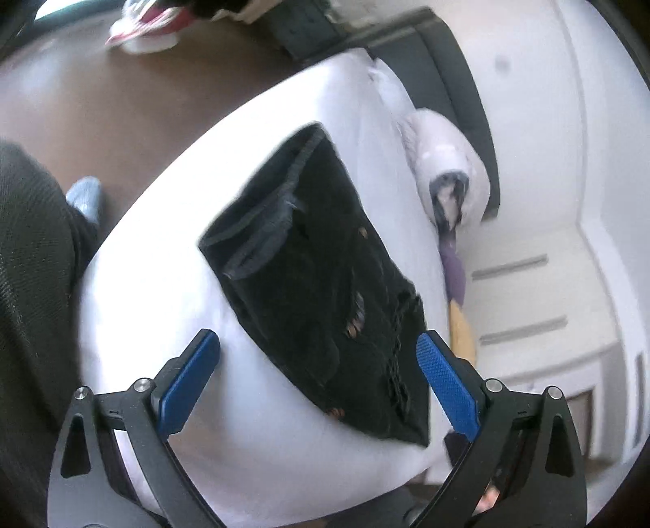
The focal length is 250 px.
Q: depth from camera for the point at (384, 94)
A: 1094 mm
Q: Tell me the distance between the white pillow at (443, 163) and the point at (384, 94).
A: 535 mm
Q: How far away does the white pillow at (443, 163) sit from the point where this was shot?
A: 946 mm
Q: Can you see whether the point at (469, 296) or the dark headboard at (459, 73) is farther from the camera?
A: The point at (469, 296)
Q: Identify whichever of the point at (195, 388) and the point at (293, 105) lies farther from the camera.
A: The point at (293, 105)
